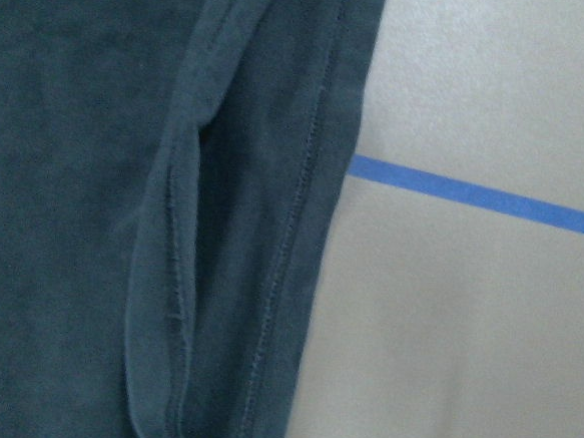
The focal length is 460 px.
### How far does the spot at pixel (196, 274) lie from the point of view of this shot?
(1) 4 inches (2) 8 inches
2

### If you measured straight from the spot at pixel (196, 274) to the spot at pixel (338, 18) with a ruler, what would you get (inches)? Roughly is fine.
5 inches.

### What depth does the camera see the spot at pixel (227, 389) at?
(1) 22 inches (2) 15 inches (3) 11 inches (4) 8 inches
4

